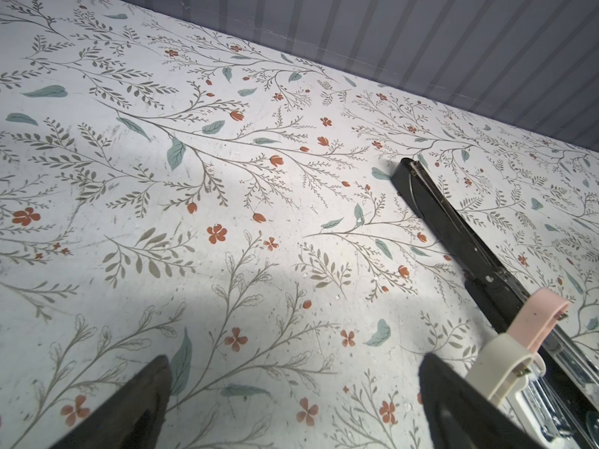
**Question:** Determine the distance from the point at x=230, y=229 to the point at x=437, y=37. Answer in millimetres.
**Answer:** About 474 mm.

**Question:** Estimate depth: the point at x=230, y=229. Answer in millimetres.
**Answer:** About 213 mm.

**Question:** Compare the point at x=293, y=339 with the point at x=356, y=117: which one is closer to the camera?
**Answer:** The point at x=293, y=339.

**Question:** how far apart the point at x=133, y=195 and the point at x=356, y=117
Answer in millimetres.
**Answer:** About 297 mm.

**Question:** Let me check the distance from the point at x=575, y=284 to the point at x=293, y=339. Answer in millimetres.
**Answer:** About 356 mm.

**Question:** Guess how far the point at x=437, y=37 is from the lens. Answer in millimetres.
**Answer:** About 432 mm.

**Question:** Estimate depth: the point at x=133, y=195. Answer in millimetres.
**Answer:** About 204 mm.

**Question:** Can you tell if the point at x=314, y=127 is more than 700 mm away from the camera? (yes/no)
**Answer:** No.

